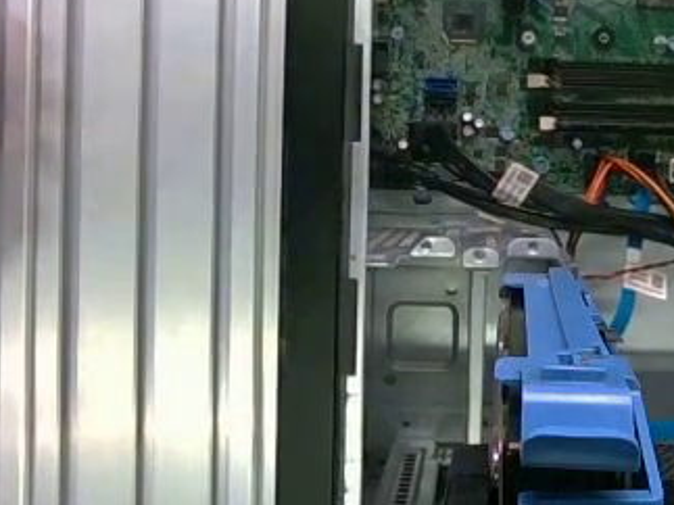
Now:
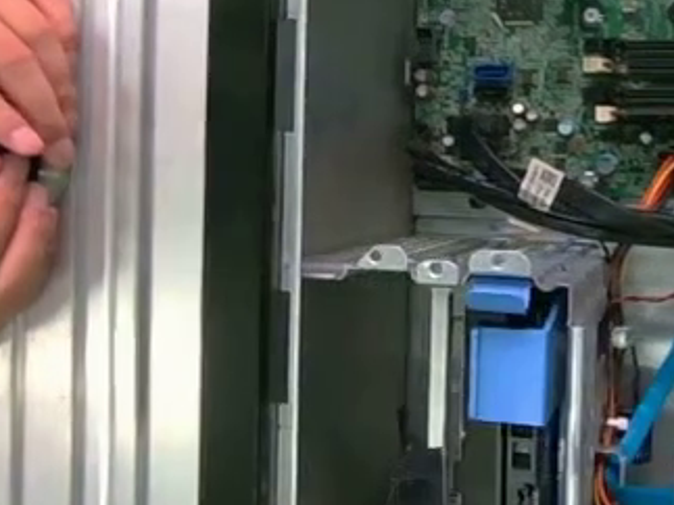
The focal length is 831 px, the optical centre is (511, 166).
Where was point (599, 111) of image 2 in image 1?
[543, 121]
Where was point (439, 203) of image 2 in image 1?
[385, 200]
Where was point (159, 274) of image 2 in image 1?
[87, 275]
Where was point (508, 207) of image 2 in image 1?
[478, 203]
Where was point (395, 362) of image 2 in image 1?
hidden
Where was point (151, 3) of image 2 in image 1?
[75, 2]
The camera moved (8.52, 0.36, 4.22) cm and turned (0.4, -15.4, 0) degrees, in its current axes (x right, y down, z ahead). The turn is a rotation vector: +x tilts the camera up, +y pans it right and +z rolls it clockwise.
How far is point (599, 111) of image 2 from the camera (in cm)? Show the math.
In image 1: (543, 121)
Lens distortion: small
With the camera's turn undone = (543, 121) rotated by (-0.4, 15.4, 0) degrees = (775, 125)
Shift in x = 775 - 599 = 176 px
Pixels from centre = 775 - 511 = 264 px
Depth = (focal length · move right - pixels from centre · move ahead) / shift = (831 · 8.52 - 264 · 4.22) / 176 = (7080.12 - 1114.08) / 176 = 5966.04 / 176 = 33.9 cm
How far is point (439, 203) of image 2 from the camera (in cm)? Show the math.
In image 1: (385, 200)
Lens distortion: small
With the camera's turn undone = (385, 200) rotated by (-0.4, 15.4, 0) degrees = (610, 206)
Shift in x = 610 - 439 = 171 px
Pixels from centre = 610 - 511 = 99 px
Depth = (focal length · move right - pixels from centre · move ahead) / shift = (831 · 8.52 - 99 · 4.22) / 171 = (7080.12 - 417.78) / 171 = 6662.34 / 171 = 39.0 cm
